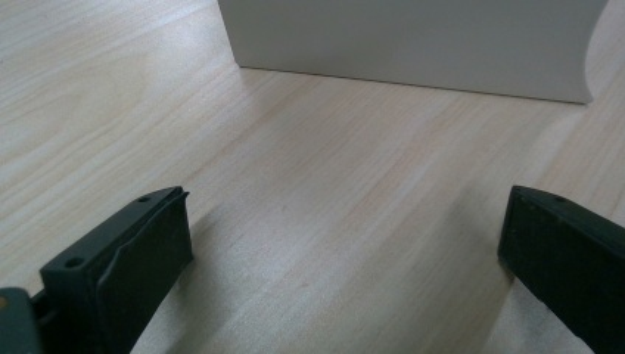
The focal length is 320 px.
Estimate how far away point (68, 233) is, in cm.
10.1
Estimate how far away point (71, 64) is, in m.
0.134
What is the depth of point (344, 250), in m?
0.099
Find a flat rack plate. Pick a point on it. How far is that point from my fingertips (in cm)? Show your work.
Where the fingertips would meet: pixel (339, 198), depth ≈ 11.4 cm
Flat rack plate: pixel (413, 44), depth ≈ 11.4 cm
Forward = object depth - fingertip depth = 11.4 - 11.4 = 0.0 cm
Right of the fingertips ≈ 2.7 cm
Down from the fingertips ≈ -5.5 cm
Straight-line distance = √(forward² + right² + down²) = √(0.0² + 2.7² + (-5.5)²) = 6.1 cm
